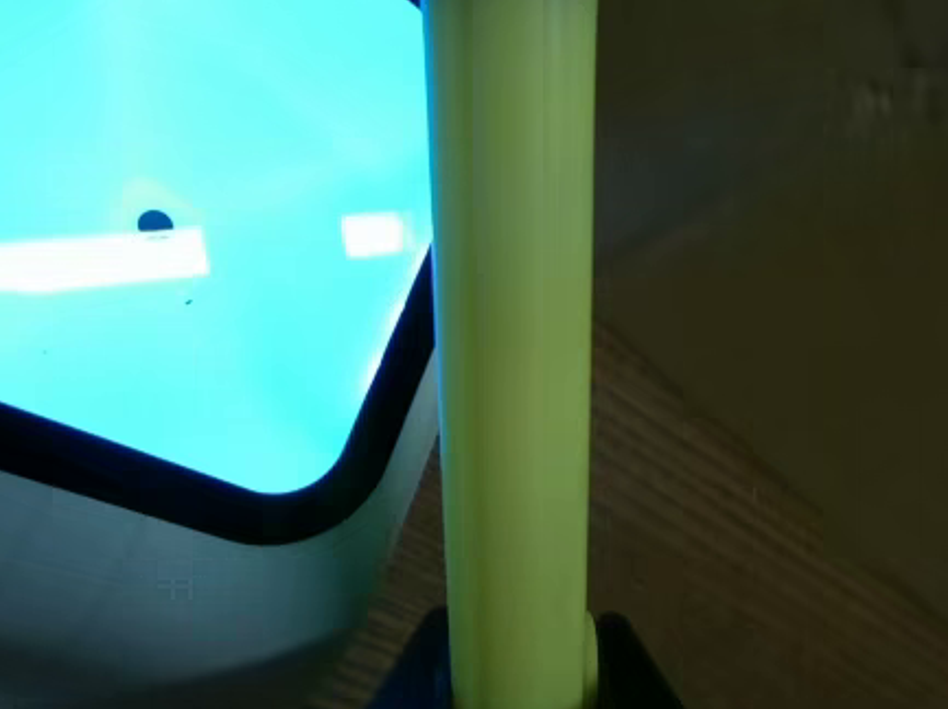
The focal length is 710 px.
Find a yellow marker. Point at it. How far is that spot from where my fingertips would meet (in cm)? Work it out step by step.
Where the fingertips would meet: pixel (535, 649), depth ~ 9.5 cm
Yellow marker: pixel (511, 44), depth ~ 5.9 cm
Ahead = object depth - fingertip depth = 5.9 - 9.5 = -3.6 cm
Right of the fingertips ~ -0.2 cm
Down from the fingertips ~ -6.4 cm
Total distance = sqrt(ahead**2 + right**2 + down**2) = sqrt((-3.6)**2 + (-0.2)**2 + (-6.4)**2) = 7.3 cm
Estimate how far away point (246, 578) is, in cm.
8.9
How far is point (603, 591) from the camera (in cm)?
21.6
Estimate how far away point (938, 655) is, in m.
0.358
